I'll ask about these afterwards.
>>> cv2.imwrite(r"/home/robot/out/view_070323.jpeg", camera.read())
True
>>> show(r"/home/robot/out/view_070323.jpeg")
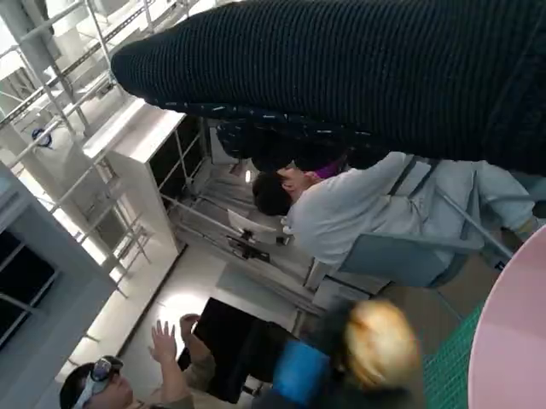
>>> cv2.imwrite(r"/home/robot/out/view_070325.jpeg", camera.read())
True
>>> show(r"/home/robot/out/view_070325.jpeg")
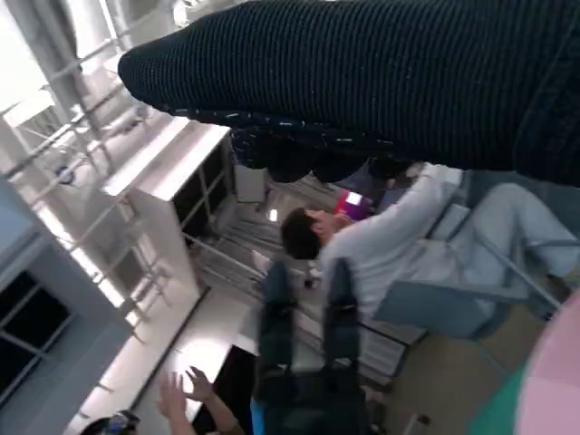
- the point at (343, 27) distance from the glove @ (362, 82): 1.1 cm
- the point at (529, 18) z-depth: 5.7 cm
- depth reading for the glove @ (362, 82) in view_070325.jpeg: 6.9 cm
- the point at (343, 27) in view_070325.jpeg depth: 6.9 cm
